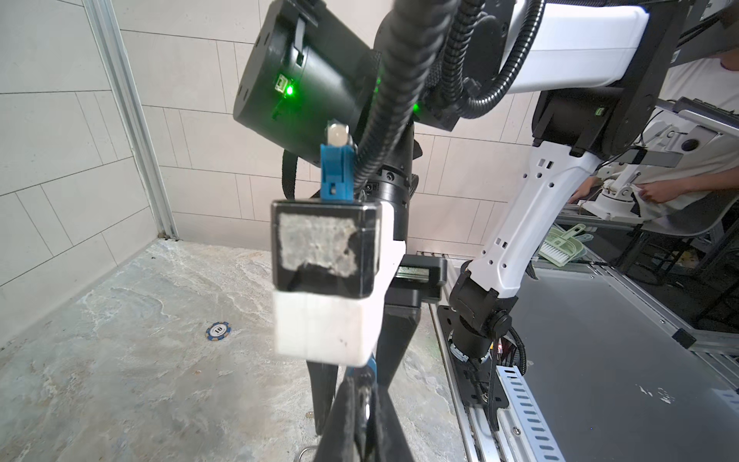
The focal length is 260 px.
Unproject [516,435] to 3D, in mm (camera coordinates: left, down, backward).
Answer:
(-229, 253, -367)

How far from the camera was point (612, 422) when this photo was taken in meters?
0.39

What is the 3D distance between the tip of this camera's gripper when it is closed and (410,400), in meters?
0.36

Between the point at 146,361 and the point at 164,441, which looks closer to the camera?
the point at 164,441

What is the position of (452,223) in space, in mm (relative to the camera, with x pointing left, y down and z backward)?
(-264, -57, -712)

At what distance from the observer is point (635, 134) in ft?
0.92

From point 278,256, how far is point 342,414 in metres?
0.05

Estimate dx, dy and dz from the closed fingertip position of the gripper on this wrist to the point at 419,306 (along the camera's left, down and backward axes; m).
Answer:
(-0.037, -0.018, -0.054)

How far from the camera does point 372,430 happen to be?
0.07m

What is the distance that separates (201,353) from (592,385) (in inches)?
26.38

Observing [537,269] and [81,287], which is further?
[537,269]

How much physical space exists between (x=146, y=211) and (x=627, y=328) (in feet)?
3.90

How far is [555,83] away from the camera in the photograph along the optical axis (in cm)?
21.9

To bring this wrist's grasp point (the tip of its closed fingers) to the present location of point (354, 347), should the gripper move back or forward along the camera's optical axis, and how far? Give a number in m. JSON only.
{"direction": "back", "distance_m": 0.021}

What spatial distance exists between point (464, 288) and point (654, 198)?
123.9cm

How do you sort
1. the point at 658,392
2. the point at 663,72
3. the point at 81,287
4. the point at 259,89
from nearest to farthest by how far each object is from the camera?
1. the point at 259,89
2. the point at 663,72
3. the point at 658,392
4. the point at 81,287

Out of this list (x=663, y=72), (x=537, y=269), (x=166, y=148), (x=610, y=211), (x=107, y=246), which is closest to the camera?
(x=663, y=72)

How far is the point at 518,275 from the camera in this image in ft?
1.20

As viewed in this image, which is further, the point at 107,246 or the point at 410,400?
the point at 107,246

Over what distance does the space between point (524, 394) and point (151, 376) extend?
0.59m

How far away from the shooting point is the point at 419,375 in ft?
1.42

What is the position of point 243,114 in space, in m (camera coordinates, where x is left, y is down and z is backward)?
(0.057, -0.062, -0.130)

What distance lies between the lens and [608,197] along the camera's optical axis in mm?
1030

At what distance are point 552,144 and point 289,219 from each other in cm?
36.7

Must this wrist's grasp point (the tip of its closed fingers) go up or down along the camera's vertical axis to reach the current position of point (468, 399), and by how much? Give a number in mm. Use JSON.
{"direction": "down", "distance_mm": 171}

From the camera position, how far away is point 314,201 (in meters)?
0.07

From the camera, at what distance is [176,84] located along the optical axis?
58.4cm
